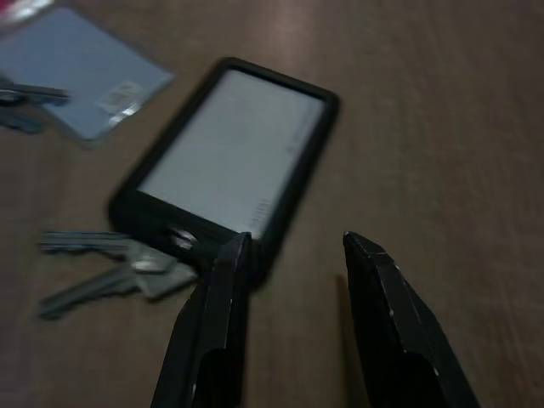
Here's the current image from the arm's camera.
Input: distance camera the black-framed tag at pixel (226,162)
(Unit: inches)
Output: I'd say 5.9 in.
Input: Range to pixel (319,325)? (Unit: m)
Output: The depth is 0.125 m.
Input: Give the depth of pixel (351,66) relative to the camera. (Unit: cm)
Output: 19.2 cm from the camera.
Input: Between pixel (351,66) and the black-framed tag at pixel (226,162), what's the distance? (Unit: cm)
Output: ~9.7 cm
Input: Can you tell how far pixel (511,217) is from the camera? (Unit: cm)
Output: It's roughly 15.1 cm from the lens.
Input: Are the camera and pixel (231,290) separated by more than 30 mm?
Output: Yes
